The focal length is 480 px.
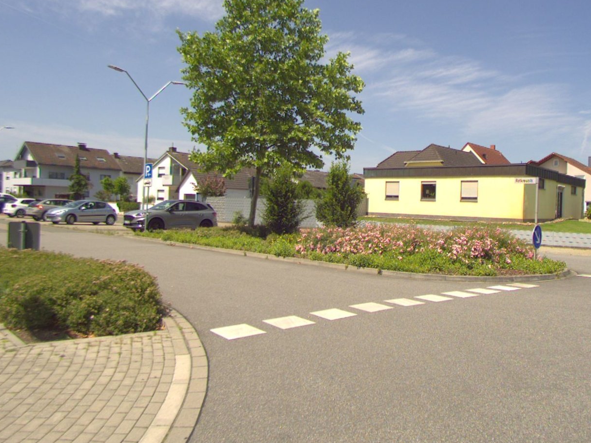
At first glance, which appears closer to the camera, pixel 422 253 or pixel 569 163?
pixel 422 253

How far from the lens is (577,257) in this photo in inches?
653

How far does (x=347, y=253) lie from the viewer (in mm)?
12950

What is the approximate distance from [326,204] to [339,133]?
4.83 metres

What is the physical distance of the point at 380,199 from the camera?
116ft

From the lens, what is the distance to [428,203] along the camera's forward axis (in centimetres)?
3261

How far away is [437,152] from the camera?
163ft

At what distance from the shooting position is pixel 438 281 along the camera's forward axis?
9.82m

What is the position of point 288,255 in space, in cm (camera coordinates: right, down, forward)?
(-17, 89, 1360)

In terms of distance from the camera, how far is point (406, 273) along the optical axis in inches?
427

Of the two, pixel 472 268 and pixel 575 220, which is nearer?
pixel 472 268

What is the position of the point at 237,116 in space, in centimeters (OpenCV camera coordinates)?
(-240, -421, 2017)

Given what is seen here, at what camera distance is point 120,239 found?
19.1 m

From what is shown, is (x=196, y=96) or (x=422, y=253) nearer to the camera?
(x=422, y=253)

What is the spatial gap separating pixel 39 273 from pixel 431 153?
47386 mm

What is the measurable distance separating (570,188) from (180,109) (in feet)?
97.2

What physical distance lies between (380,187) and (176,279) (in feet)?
90.3

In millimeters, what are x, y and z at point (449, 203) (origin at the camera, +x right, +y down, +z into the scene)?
(10282, -1154, 31469)

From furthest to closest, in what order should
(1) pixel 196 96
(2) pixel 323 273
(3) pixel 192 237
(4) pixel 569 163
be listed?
(4) pixel 569 163 → (1) pixel 196 96 → (3) pixel 192 237 → (2) pixel 323 273

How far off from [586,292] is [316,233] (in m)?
7.24

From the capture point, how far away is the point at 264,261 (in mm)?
12895

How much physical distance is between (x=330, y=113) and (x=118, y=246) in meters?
10.3

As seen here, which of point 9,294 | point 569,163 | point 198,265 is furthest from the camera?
point 569,163
